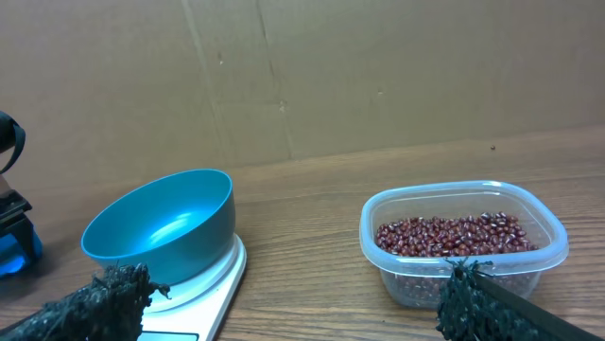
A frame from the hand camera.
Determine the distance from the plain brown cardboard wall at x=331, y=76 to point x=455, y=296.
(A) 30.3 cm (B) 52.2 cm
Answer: B
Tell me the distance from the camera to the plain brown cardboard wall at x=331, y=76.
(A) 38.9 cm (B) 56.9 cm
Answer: B
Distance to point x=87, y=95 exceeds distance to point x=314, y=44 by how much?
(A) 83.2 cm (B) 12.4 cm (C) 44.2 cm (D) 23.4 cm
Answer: B
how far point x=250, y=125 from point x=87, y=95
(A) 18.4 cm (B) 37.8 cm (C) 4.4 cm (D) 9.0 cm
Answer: B
